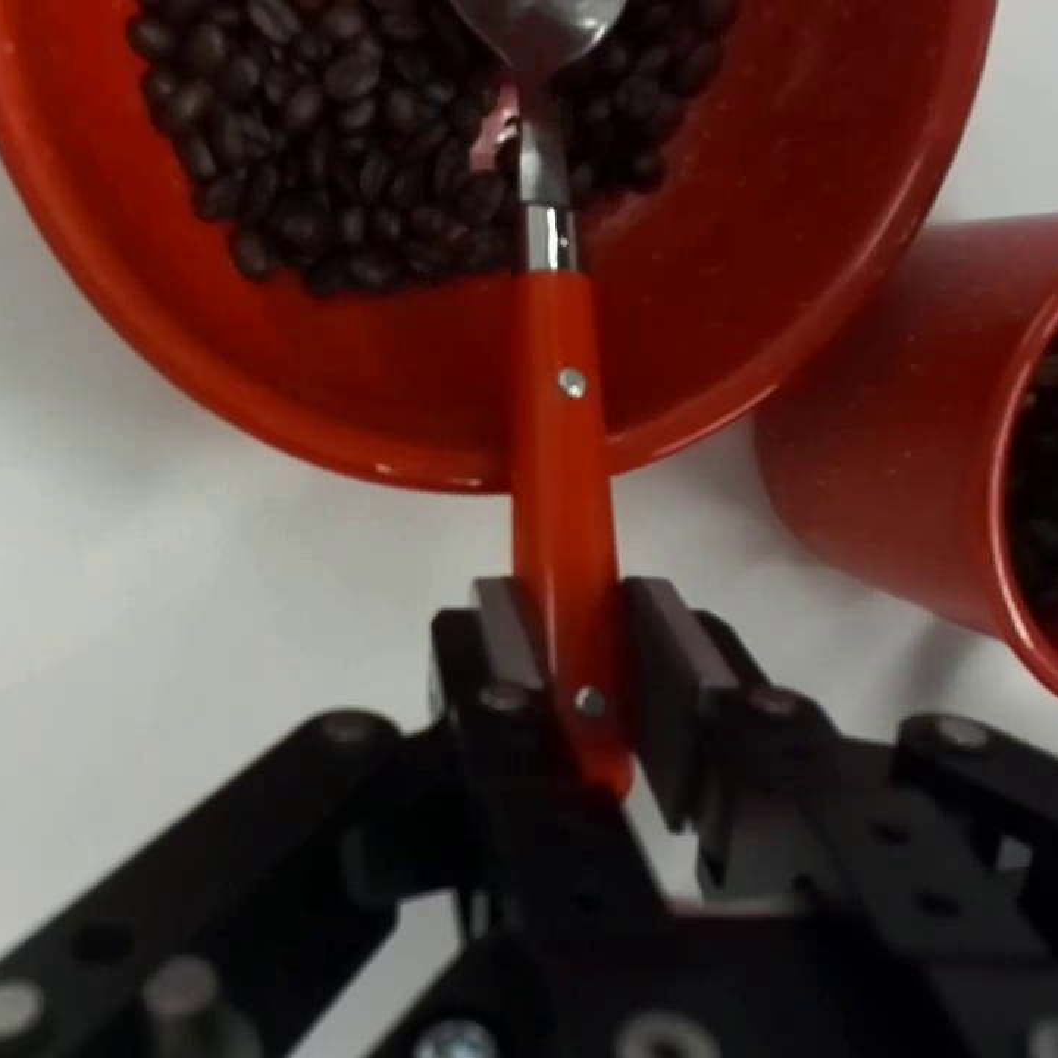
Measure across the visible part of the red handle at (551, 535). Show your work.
Physical size ≈ 1.5 cm
Edge pixels: (513, 538), (613, 531)
Apparent size = √((613 - 513)² + (538 - 531)²) = 100 px
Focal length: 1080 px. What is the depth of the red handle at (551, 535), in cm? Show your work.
Distance = focal length × physical size / apparent size = 1080 × 1.5 / 100 = 16.2 cm
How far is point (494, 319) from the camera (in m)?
0.221
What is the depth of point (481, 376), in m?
0.217
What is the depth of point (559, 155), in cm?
19.4
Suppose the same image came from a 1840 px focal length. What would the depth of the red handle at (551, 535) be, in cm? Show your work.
Distance = focal length × physical size / apparent size = 1840 × 1.5 / 100 = 27.6 cm
